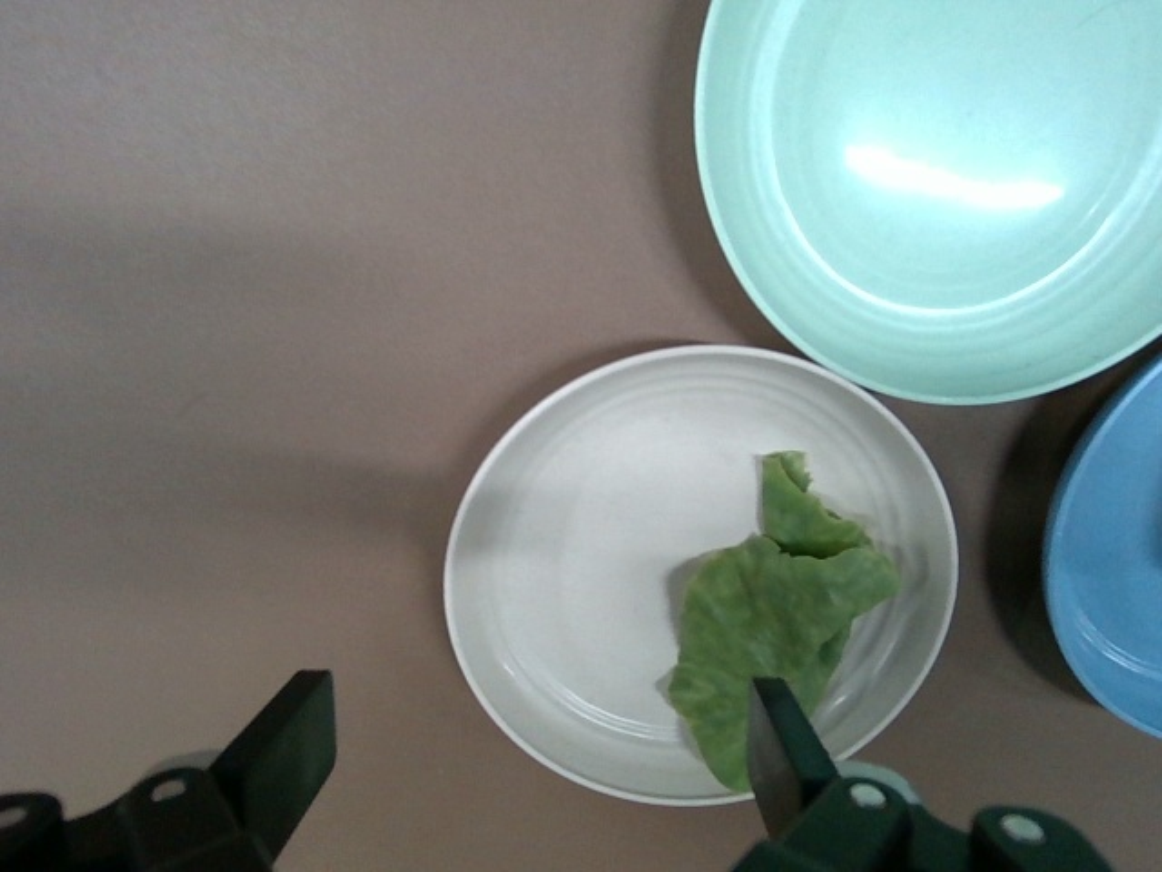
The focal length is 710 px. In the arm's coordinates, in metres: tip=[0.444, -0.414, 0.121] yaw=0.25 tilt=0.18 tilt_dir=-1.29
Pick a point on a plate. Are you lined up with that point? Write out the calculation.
Plate: at (627, 476)
Spot straight below the gripper: (558, 515)
Error right in the picture: about 0.028 m
Error up in the picture: about 0.016 m
Picture right, in the arm's axes = (cos(yaw), sin(yaw)) = (cos(0.25), sin(0.25)) = (0.969, 0.247)
Picture up, in the arm's axes = (-sin(yaw), cos(yaw)) = (-0.247, 0.969)
Move = error right * picture right + error up * picture up = 0.028 * (0.969, 0.247) + 0.016 * (-0.247, 0.969) = (0.023, 0.022) m
Goal = tip + move = (0.444, -0.414) + (0.023, 0.022) = (0.467, -0.392) m
Length of the move = sqrt(0.023^2 + 0.022^2) = 0.032 m
Lined up (within 0.02 m)? 0.032 >= 0.02, so no
